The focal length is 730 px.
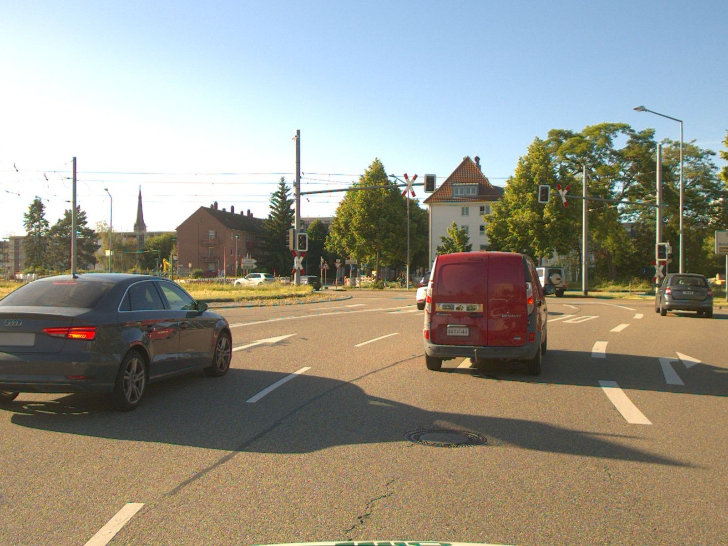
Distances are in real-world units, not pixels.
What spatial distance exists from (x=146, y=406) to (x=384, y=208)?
63263 millimetres

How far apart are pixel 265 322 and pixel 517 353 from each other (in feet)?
33.4

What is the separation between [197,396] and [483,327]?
403 cm

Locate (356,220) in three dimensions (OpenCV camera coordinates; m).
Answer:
(-0.77, -4.82, 70.59)

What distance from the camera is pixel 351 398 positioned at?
8775mm

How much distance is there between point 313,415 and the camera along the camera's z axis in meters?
7.85

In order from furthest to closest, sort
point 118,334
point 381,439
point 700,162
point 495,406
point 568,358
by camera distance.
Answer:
point 700,162 > point 568,358 > point 495,406 > point 118,334 > point 381,439

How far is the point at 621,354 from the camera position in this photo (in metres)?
13.4

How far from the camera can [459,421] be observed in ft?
25.2

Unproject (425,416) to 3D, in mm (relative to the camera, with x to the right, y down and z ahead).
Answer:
(654, 1447, 7809)

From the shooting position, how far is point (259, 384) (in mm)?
9766

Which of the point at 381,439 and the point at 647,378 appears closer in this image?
the point at 381,439

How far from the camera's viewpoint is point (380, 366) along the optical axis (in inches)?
458

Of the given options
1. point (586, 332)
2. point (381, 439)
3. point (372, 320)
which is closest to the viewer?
point (381, 439)

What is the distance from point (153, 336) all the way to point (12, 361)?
1.73 meters

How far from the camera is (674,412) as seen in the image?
327 inches

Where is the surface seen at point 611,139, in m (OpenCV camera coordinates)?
(20.31, -10.43, 60.49)

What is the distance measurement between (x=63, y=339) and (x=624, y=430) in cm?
545

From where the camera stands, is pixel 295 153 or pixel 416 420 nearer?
pixel 416 420

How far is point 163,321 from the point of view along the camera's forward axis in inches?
334

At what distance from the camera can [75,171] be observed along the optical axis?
5083 centimetres

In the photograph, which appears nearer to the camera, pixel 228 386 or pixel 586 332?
pixel 228 386

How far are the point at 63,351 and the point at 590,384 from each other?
6.89 m
